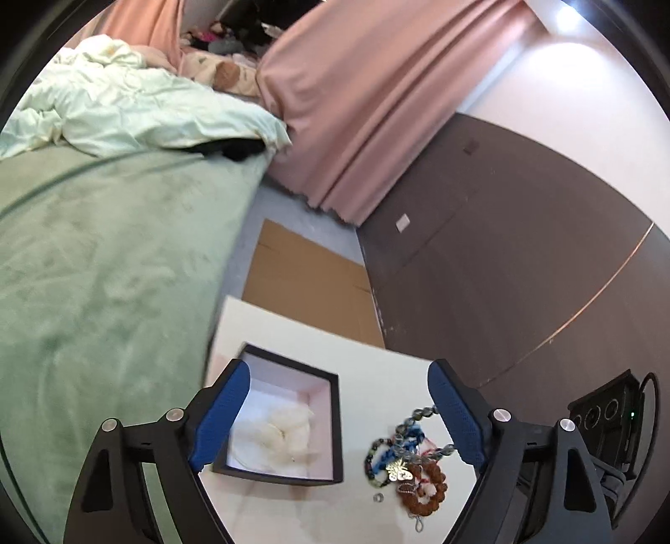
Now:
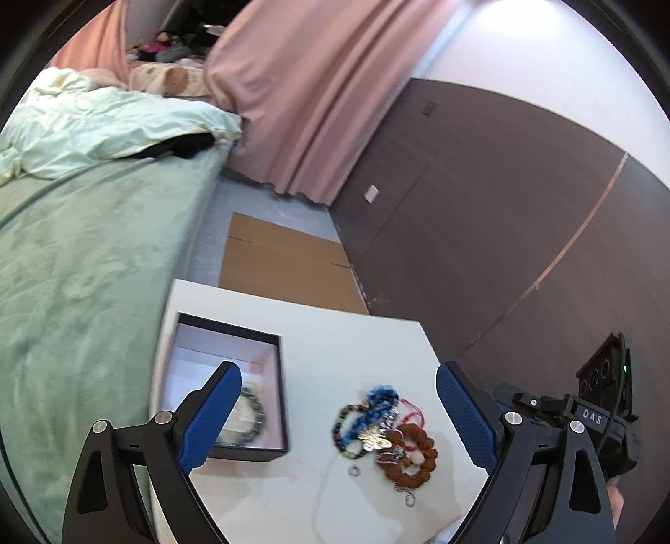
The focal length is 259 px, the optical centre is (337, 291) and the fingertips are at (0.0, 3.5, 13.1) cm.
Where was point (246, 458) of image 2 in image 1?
[292, 483]
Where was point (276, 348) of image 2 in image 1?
[331, 385]
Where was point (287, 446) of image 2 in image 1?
[340, 478]
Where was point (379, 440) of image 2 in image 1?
[402, 472]
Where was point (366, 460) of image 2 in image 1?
[389, 489]
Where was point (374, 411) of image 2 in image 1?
[401, 446]
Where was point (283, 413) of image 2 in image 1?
[339, 450]
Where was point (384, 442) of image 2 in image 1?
[407, 474]
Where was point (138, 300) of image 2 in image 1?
[187, 313]
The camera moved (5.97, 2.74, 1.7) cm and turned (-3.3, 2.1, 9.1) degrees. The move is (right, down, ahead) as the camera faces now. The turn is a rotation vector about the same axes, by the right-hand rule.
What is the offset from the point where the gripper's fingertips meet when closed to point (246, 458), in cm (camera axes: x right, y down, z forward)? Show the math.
Match in image 1: (292, 483)
Lens distortion: too large to triangulate
Depth ≈ 17.8 cm
Right of the camera ≈ -7.7 cm
Down from the camera ≈ 14.4 cm
Offset = (right, down, depth) − fingertips = (-7.7, 14.4, 17.8) − (0.0, 3.5, 13.1) = (-7.7, 10.9, 4.7) cm
If I closed now, would that point be between the fingertips? no
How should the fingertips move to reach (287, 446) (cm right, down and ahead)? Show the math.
Match in image 1: (340, 478)
Lens distortion: too large to triangulate
Depth ≈ 17.2 cm
Right of the camera ≈ -3.9 cm
Down from the camera ≈ 12.0 cm
Offset = (right, down, depth) − fingertips = (-3.9, 12.0, 17.2) − (0.0, 3.5, 13.1) = (-3.9, 8.5, 4.1) cm
If I closed now, would that point be between the fingertips? no
